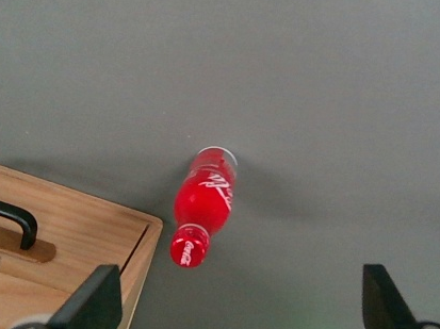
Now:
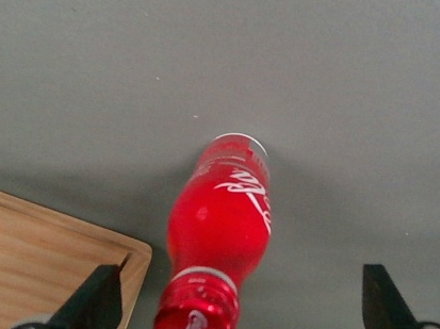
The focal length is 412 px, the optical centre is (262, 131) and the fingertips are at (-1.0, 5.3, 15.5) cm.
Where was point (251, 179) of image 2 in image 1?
[220, 178]
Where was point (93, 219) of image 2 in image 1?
[124, 203]
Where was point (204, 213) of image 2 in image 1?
[193, 198]
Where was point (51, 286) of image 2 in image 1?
[107, 243]
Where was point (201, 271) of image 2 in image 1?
[191, 225]
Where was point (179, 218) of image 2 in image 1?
[180, 201]
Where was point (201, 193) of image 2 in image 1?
[191, 187]
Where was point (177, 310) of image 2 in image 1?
[180, 241]
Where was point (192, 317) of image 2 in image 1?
[186, 244]
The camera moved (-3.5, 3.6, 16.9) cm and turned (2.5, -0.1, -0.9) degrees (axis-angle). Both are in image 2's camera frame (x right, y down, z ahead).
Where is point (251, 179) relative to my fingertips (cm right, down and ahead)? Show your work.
Match in image 1: (220, 178)
Lens distortion: small
Corrected for the turn = (220, 178) rotated by (-2.5, 0.1, 0.9) degrees = (220, 196)
Parallax in x = 220 - 251 = -31 px
Pixels from centre = 220 - 262 = -42 px
Depth = (focal length * move right - pixels from centre * move ahead) / parallax = (412 * (-3.5) - (-42) * 16.9) / (-31) = (-1442 - (-709.8)) / (-31) = -732.2 / (-31) = 23.6 cm
Right of the camera = (x - centre x) * depth / focal length = (251 - 262) * 23.6 / 412 = -0.6 cm
Down from the camera = (y - centre y) * depth / focal length = (179 - 131) * 23.6 / 412 = 2.7 cm
Offset = (right, down, depth) - fingertips = (-0.6, 2.7, 23.6) - (-1.0, 5.3, 15.5) = (0.4, -2.6, 8.1) cm
Between the fingers? no
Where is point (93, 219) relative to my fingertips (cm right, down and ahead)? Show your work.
Match in image 1: (124, 203)
Lens distortion: small
Corrected for the turn = (124, 203) rotated by (-2.5, 0.1, 0.9) degrees = (122, 219)
Parallax in x = 122 - 93 = 29 px
Pixels from centre = 122 - 262 = -140 px
Depth = (focal length * move right - pixels from centre * move ahead) / parallax = (412 * (-3.5) - (-140) * 16.9) / 29 = (-1442 - (-2366)) / 29 = 924 / 29 = 31.9 cm
Right of the camera ≈ -13.2 cm
Down from the camera ≈ 7.0 cm
Offset = (right, down, depth) - fingertips = (-13.2, 7.0, 31.9) - (-1.0, 5.3, 15.5) = (-12.2, 1.7, 16.4) cm
Between the fingers? no
